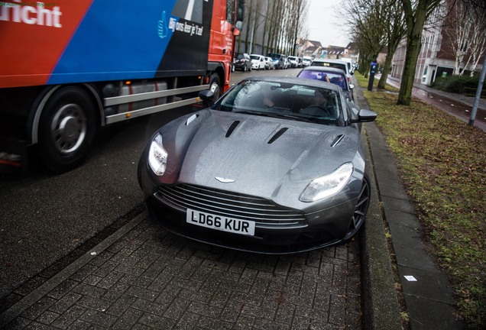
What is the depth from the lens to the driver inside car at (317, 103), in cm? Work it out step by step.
Edges: (299, 93), (335, 97)
Physical size across the view ~ 41.1 cm
Size in the image = sqrt((335 - 299)**2 + (97 - 93)**2) = 36 px
Focal length ~ 390 px
Depth = focal length * physical size / size in the image = 390 * 41.1 / 36 = 445.2 cm
